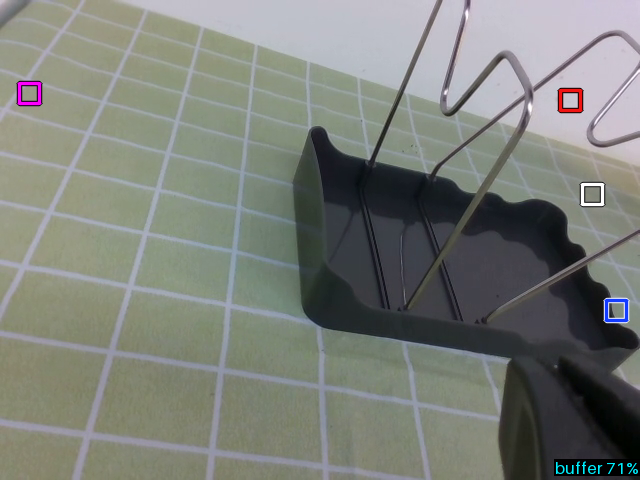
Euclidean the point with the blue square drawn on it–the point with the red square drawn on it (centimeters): 24
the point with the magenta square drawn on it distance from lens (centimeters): 37
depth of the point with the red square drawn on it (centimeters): 56
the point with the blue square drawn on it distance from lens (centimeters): 41
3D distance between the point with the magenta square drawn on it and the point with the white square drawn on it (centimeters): 45
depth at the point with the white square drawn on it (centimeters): 53
